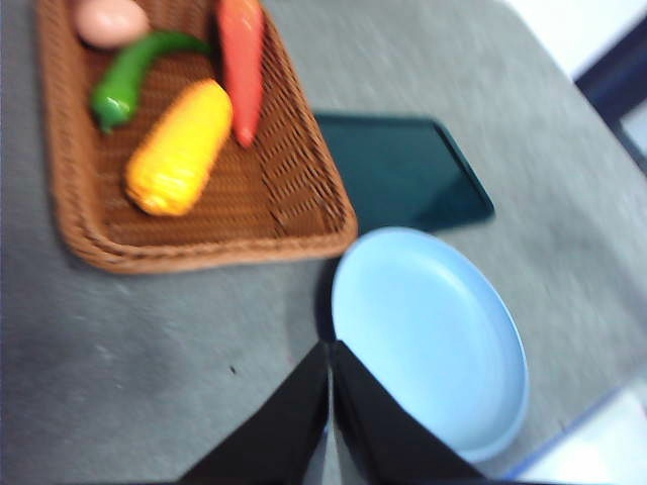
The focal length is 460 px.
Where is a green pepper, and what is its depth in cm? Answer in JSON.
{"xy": [131, 76], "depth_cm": 35.1}
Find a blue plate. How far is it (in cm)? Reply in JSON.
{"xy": [431, 337], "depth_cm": 41.3}
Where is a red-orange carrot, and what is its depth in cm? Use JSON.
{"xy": [242, 61], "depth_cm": 40.6}
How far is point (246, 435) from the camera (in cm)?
7.7
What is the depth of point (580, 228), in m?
0.662
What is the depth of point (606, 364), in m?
0.525
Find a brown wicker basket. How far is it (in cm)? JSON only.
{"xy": [293, 192], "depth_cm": 38.2}
